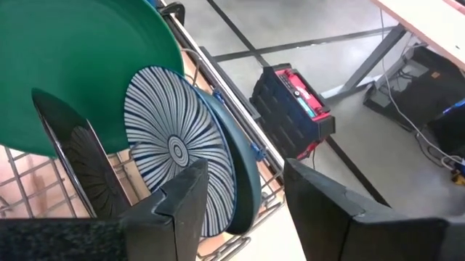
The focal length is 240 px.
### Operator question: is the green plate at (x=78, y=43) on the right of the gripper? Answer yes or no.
no

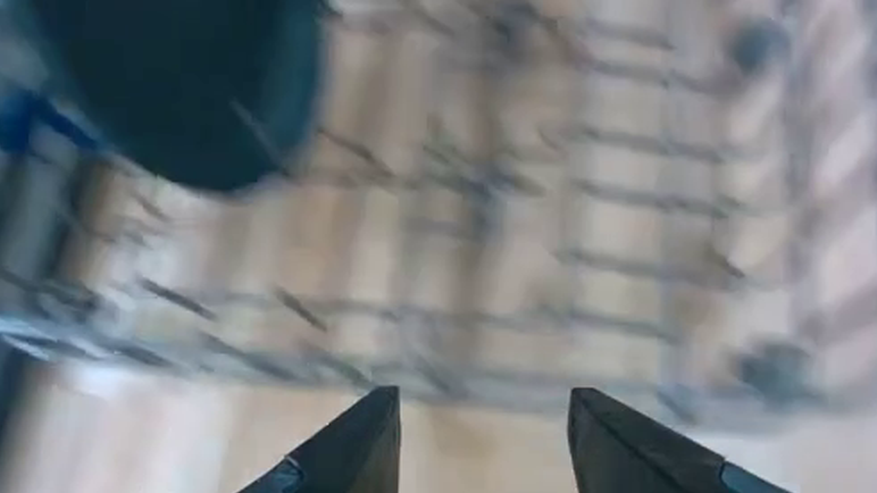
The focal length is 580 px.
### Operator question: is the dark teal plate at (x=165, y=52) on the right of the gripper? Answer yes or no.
no

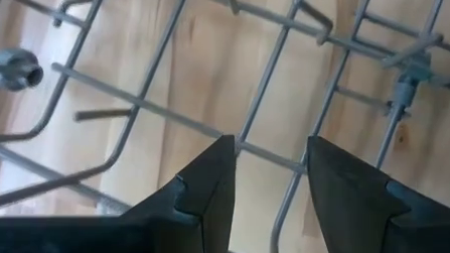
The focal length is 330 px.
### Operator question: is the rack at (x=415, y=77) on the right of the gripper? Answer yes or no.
yes

